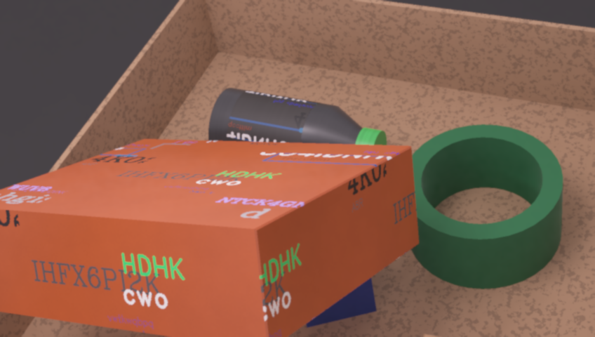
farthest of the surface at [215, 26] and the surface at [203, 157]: The surface at [215, 26].
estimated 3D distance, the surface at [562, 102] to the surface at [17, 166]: 41.5 cm.
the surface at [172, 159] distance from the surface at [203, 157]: 1.8 cm.
